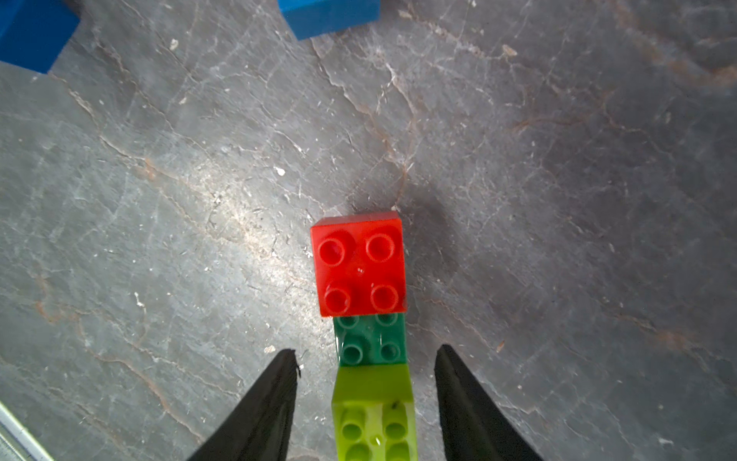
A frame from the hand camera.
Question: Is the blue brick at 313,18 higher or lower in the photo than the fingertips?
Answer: higher

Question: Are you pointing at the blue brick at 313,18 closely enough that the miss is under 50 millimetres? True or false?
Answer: false

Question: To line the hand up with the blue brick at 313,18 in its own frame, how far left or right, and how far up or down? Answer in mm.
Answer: left 18 millimetres; up 107 millimetres

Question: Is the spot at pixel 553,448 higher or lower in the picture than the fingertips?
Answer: lower

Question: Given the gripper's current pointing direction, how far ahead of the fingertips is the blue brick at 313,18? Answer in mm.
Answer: 44 millimetres

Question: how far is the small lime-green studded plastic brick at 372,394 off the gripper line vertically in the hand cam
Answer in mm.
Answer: down 12 millimetres

